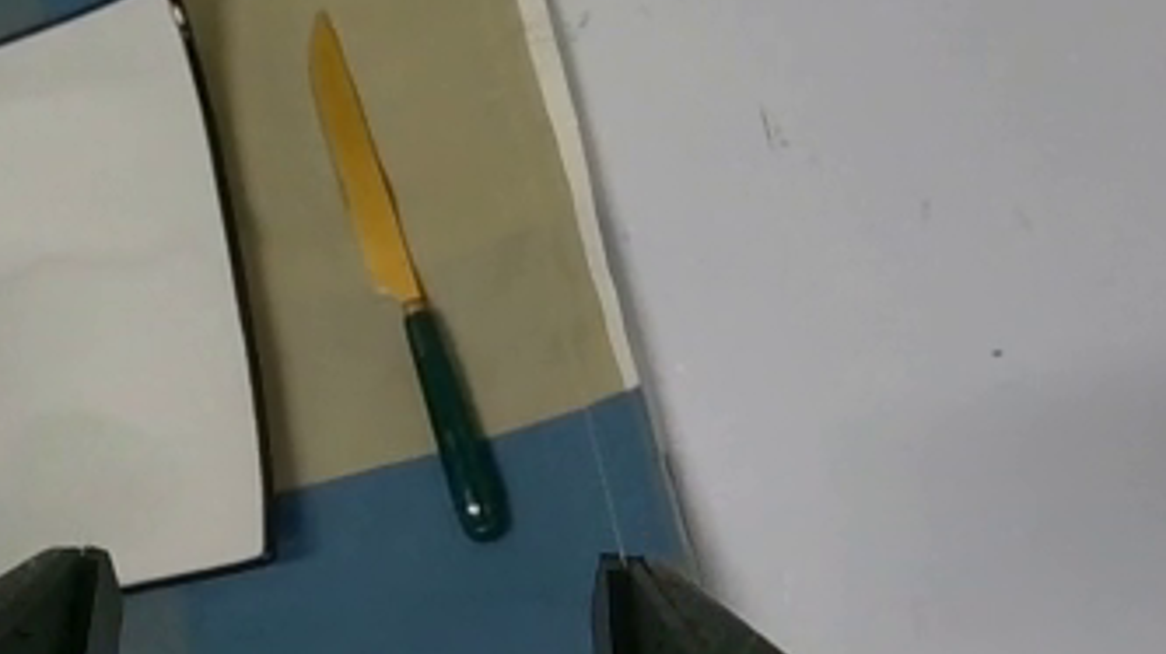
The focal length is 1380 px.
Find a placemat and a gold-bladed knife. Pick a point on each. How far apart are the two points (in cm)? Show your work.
Placemat: pixel (383, 627), depth: about 47.3 cm
Gold-bladed knife: pixel (467, 463), depth: about 46.4 cm
Difference in the image plane: about 6.4 cm
Depth difference = 47.3 - 46.4 = 0.9 cm
Distance = sqrt(difference in the image plane^2 + depth difference^2) = sqrt(6.4^2 + 0.9^2) = 6.5 cm
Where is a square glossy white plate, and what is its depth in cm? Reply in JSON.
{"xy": [1, 323], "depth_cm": 52.7}
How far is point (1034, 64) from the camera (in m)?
0.42
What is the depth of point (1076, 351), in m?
0.41
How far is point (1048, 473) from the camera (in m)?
0.41
